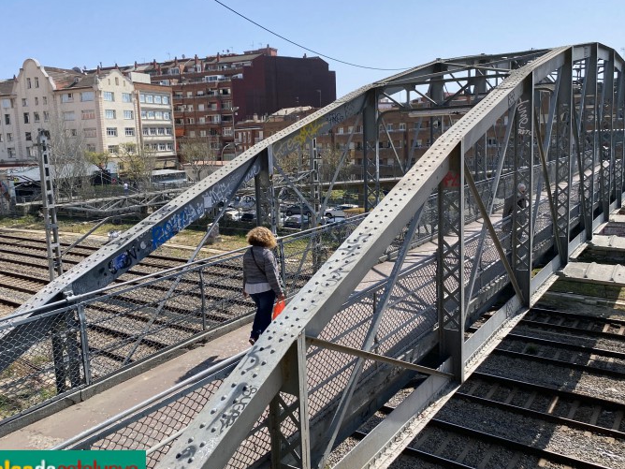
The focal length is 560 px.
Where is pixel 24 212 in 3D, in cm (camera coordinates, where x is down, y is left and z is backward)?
(-152, 1940, -3715)

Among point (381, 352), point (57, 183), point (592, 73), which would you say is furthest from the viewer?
point (57, 183)

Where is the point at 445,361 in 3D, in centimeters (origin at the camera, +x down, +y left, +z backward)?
(141, -147, -625)

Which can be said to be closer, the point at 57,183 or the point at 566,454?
the point at 566,454

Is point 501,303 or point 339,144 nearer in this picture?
point 501,303

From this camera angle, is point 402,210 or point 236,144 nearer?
point 402,210

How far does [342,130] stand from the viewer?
191 ft

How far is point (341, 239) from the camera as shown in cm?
1380

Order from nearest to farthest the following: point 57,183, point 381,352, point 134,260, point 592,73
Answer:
point 381,352
point 134,260
point 592,73
point 57,183

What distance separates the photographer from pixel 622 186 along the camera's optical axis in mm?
18878

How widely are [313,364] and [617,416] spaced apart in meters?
7.83

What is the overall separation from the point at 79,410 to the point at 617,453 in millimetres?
8320

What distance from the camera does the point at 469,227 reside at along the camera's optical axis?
12183 mm

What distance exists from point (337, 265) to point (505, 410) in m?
8.07

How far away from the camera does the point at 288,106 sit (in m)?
79.1

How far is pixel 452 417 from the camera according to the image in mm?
10526

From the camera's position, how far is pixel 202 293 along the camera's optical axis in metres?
8.16

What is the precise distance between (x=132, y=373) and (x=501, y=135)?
39.8m

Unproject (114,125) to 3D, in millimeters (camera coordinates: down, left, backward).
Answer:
(-12103, 22062, -61471)

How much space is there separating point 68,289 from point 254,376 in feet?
12.1

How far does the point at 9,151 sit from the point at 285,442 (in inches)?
2854

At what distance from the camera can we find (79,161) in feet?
139

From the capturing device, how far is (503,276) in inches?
333
